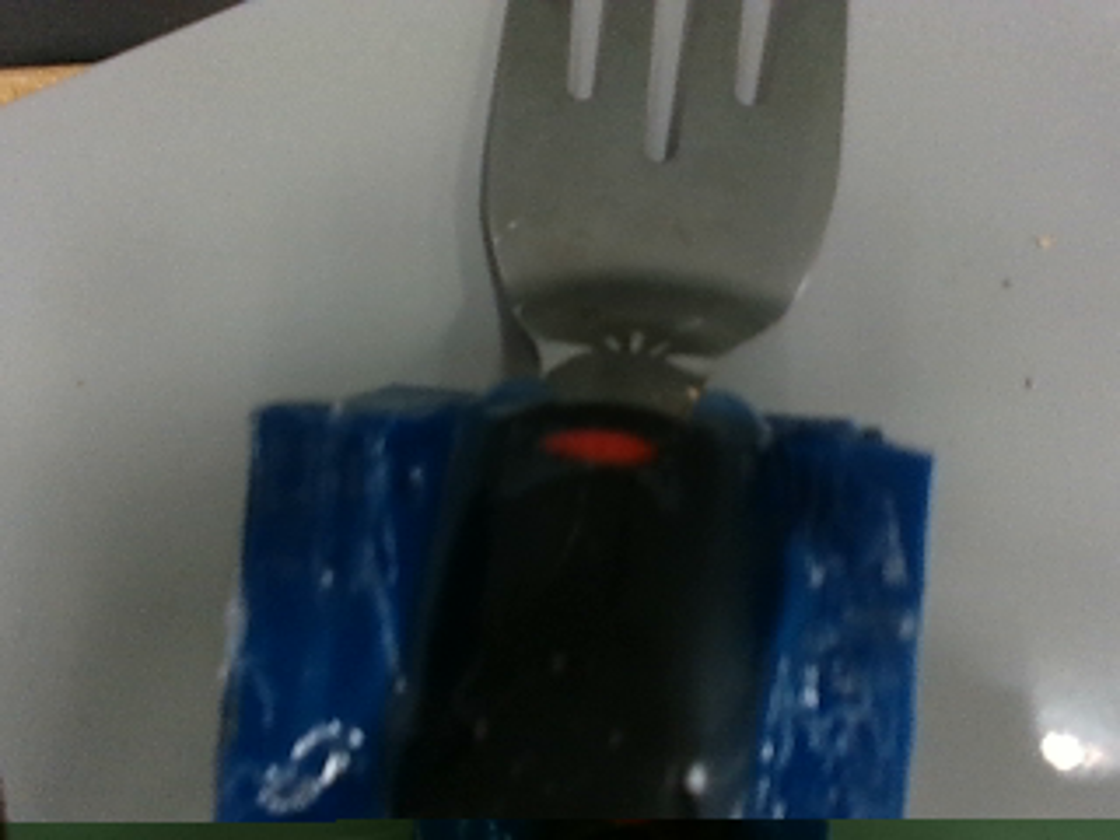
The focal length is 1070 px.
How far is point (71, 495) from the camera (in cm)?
13.0
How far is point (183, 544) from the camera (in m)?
0.127
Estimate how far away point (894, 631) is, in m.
0.073
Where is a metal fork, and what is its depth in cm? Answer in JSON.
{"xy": [652, 176], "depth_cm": 12.9}
